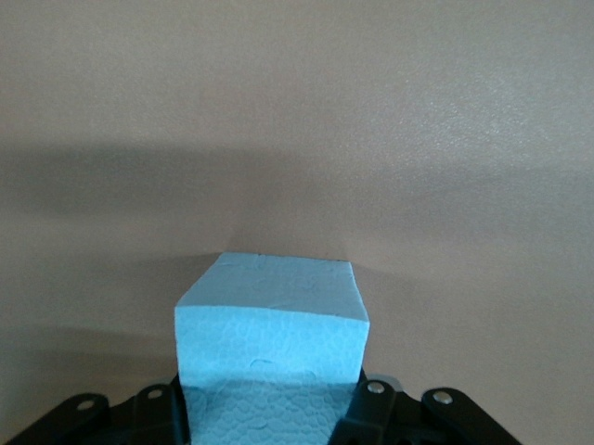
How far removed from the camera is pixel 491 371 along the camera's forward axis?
0.177 m

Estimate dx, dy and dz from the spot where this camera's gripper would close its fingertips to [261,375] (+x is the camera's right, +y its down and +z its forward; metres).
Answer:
(-0.001, -0.013, -0.054)

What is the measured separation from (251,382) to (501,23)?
16.6cm

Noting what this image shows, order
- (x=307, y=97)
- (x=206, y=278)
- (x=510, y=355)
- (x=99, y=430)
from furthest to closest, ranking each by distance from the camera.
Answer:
(x=510, y=355)
(x=307, y=97)
(x=206, y=278)
(x=99, y=430)

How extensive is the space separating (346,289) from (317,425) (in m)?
0.046

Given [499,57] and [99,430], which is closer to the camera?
[99,430]

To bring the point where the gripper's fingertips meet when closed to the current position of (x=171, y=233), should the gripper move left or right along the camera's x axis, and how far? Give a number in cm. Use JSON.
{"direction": "left", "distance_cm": 4.8}

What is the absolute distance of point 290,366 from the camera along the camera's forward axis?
0.359 ft

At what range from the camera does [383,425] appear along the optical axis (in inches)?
3.61

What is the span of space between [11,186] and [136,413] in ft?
0.415

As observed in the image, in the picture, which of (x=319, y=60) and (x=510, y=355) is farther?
(x=510, y=355)

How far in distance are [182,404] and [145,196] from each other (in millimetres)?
91

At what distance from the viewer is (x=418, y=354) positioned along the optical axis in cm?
17.5

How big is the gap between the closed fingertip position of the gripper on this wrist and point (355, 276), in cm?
5.1

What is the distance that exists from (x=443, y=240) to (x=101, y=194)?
6.18 inches

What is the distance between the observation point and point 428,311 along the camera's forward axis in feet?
0.560

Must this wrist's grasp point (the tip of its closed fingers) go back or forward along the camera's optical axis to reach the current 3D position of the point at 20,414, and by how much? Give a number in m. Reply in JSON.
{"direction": "forward", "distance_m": 0.022}

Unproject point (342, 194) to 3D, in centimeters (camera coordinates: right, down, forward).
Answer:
(1.9, -1.3, 16.0)

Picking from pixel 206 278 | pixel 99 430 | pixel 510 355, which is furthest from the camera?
pixel 510 355

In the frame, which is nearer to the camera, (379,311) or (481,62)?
(481,62)

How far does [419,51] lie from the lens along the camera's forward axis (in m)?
0.148

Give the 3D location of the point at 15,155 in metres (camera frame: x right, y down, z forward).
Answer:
(-0.127, -0.031, 0.159)

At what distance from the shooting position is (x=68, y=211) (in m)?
0.164

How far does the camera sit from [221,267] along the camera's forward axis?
0.144 m

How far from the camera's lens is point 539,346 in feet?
0.570

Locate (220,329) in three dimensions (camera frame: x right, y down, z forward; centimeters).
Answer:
(-2.4, 3.2, 10.7)
